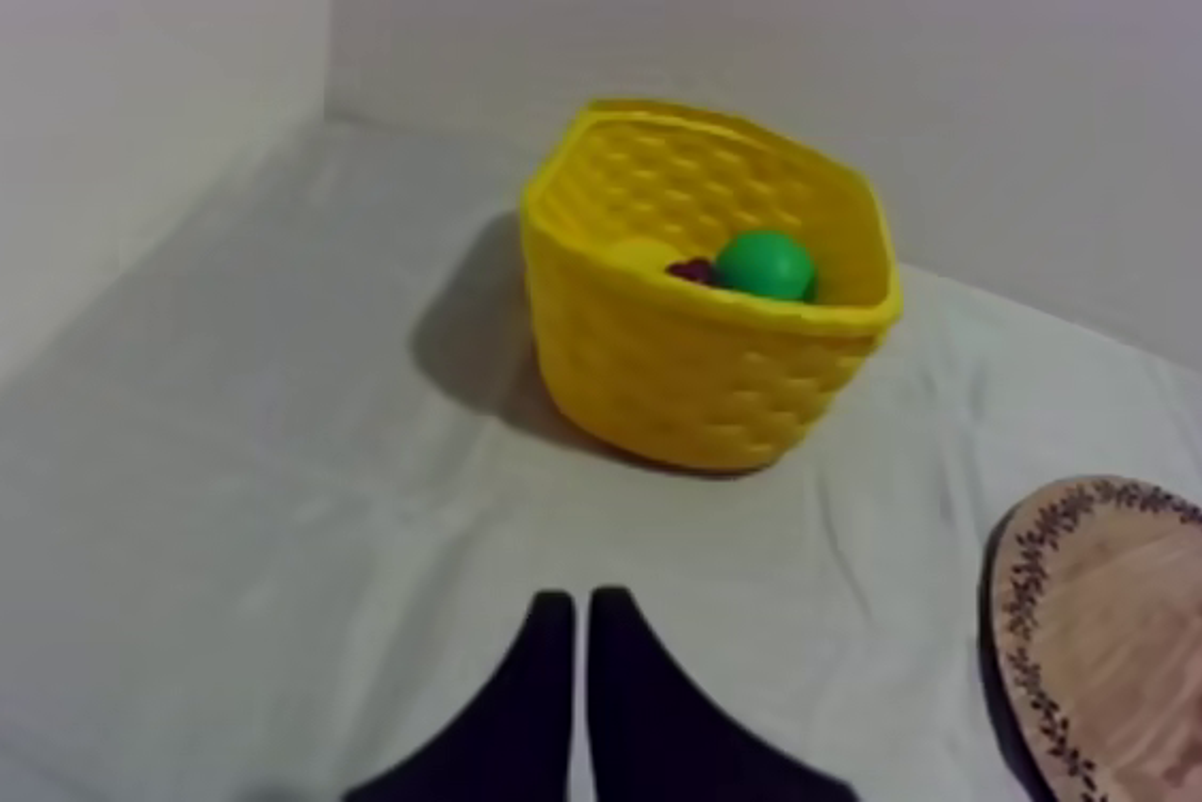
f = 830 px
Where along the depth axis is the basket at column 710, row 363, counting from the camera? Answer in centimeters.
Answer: Close to 36.0 cm.
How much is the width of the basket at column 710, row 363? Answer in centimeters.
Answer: About 17.2 cm across.
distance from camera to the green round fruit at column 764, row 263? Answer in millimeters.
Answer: Depth: 463 mm.
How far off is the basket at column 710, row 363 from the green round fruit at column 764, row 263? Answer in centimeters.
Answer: About 13.2 cm apart.
